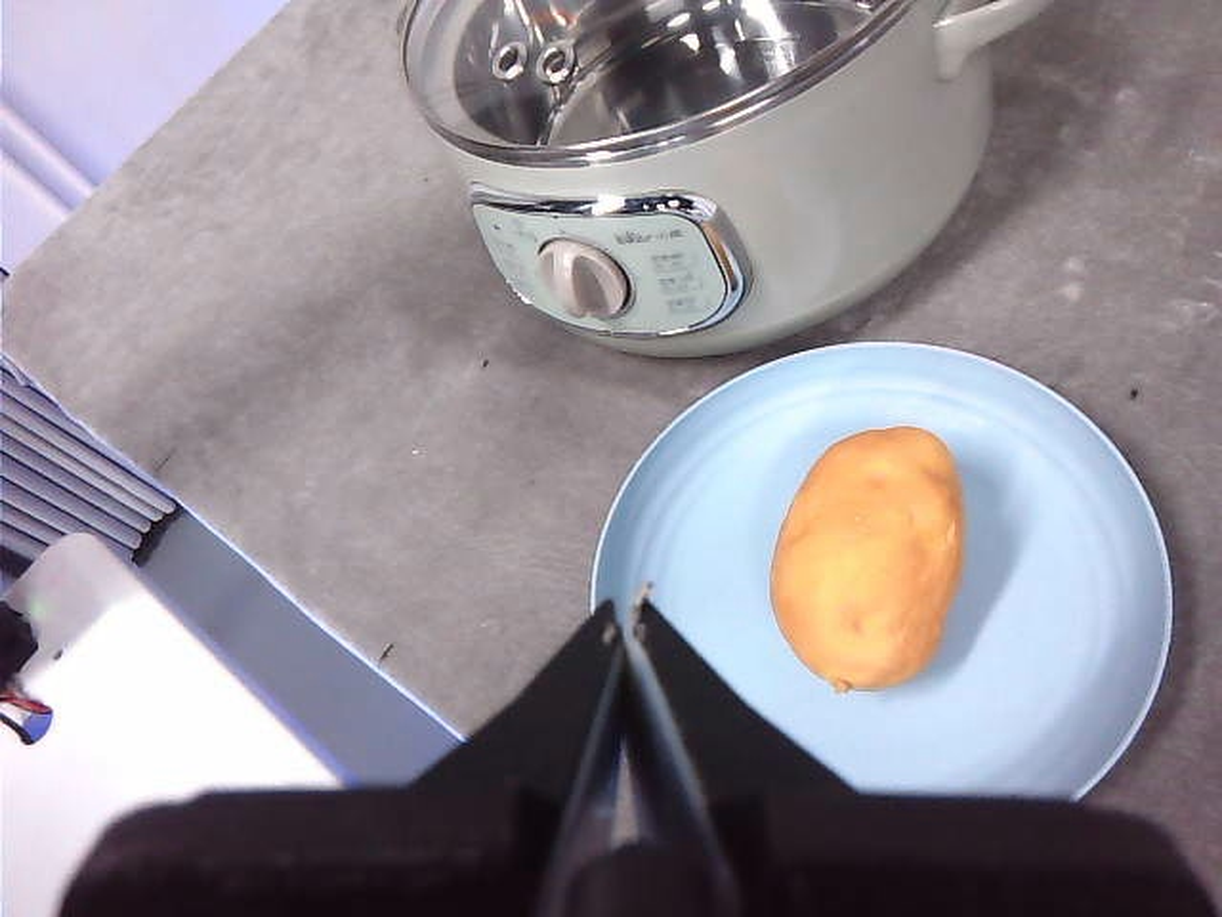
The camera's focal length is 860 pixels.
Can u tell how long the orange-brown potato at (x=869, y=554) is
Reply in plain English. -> Taking its longest dimension, the orange-brown potato at (x=869, y=554) measures about 4 inches.
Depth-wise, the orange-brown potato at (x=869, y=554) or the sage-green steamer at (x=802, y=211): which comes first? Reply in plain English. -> Between the orange-brown potato at (x=869, y=554) and the sage-green steamer at (x=802, y=211), the one more in the foreground is the orange-brown potato.
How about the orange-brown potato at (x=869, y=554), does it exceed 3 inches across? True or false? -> false
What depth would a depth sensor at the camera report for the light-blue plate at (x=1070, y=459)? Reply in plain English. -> The distance from the camera to the light-blue plate at (x=1070, y=459) is 12 inches.
